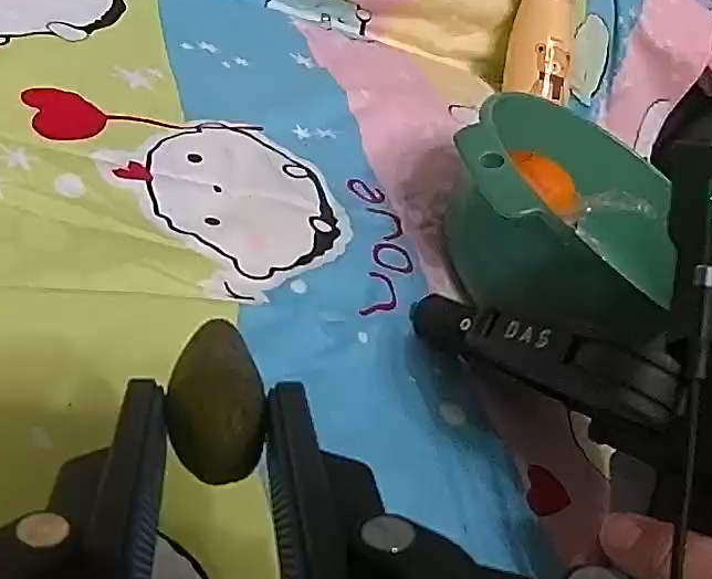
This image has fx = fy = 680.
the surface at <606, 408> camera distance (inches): 8
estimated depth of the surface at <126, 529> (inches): 3
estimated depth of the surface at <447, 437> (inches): 11
